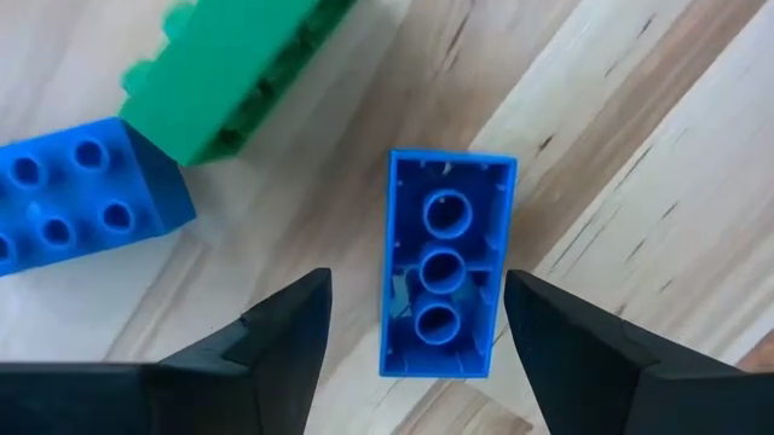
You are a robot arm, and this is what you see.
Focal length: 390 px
Which way does the green block at (206, 92) travel if it's shoved inward, toward the photo's middle, left or right?
=> right
Turn the image a quarter turn counterclockwise. Which of the green block at (206, 92) or the blue block at (94, 197) would then be further left?
=> the green block
To turn away from the blue block at (94, 197), should the wrist camera pan right or left?
=> right
Would the green block at (206, 92) have to move leftward in the picture to reach its centre?
=> no
If grasping right here misses the blue block at (94, 197), was the gripper too far to the left or right in the camera view?
=> right
